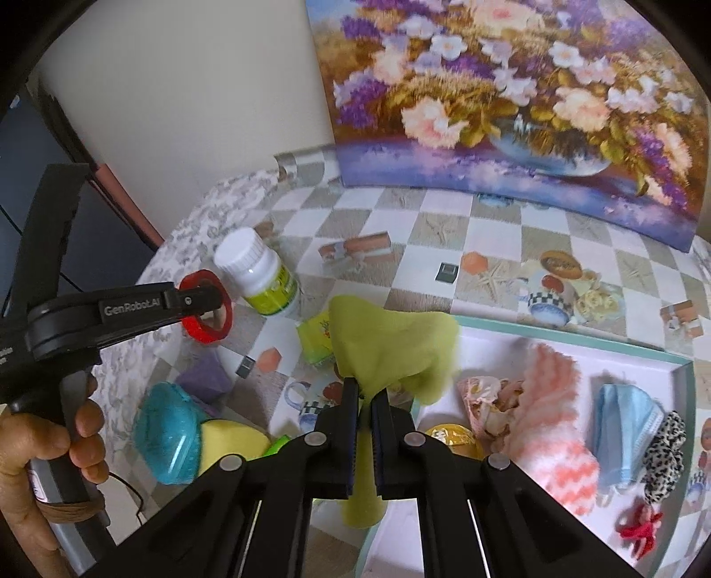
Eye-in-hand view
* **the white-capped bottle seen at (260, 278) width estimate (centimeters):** 5.3
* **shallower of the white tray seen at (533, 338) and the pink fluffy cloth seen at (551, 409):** pink fluffy cloth
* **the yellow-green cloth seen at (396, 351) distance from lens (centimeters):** 12.8
